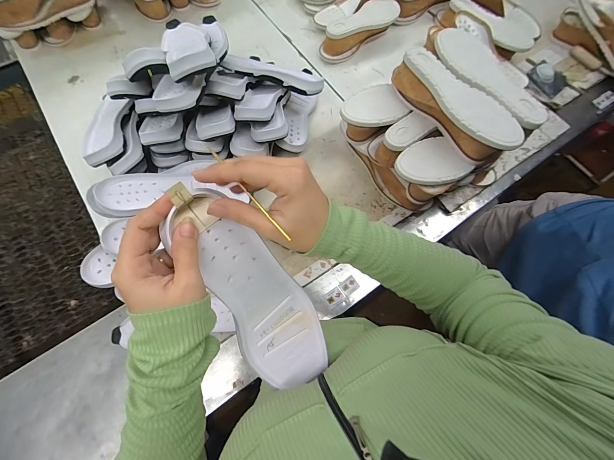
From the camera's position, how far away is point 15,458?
0.469 m

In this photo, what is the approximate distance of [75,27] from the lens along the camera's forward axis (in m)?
0.796

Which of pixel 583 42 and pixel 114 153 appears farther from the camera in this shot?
pixel 583 42

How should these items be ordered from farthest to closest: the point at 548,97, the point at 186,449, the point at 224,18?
1. the point at 224,18
2. the point at 548,97
3. the point at 186,449

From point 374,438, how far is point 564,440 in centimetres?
10.7

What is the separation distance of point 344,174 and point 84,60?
30.85 inches

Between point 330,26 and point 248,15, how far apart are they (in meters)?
0.276

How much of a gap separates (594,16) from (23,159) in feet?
5.036

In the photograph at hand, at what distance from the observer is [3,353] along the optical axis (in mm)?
548

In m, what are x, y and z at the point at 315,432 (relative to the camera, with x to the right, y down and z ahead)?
(0.006, 0.151, 0.213)

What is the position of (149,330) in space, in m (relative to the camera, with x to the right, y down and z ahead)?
(-0.121, 0.077, 0.219)

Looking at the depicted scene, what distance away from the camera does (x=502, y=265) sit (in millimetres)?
671

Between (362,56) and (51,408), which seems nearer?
(51,408)

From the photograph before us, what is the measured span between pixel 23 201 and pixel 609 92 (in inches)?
59.48

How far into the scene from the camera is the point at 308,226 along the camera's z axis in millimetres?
237

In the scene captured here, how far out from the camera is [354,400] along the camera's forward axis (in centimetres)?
22.3

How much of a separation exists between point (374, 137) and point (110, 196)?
0.510 meters

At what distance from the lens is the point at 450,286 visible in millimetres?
311

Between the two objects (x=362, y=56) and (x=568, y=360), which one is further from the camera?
(x=362, y=56)

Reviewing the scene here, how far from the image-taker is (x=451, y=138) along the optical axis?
52.5 cm

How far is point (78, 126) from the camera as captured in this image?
0.688m

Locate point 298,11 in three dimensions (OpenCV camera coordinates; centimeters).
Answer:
(-2.5, -66.0, 86.0)

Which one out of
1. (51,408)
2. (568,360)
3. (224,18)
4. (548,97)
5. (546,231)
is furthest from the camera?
(224,18)
